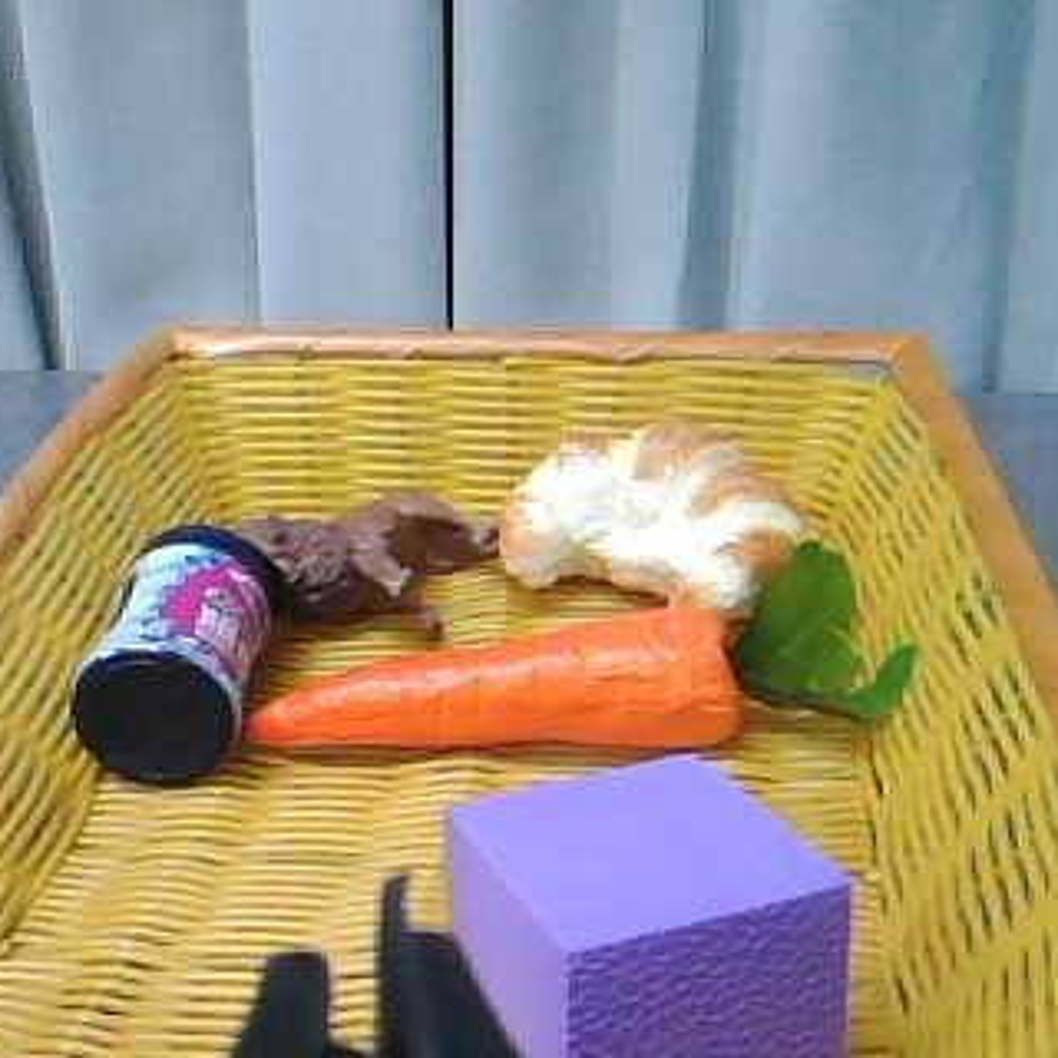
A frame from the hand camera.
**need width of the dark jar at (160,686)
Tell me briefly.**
The real width of the dark jar at (160,686) is roughly 3.9 cm.

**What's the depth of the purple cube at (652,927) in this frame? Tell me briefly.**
The purple cube at (652,927) is at a depth of 29.3 cm.

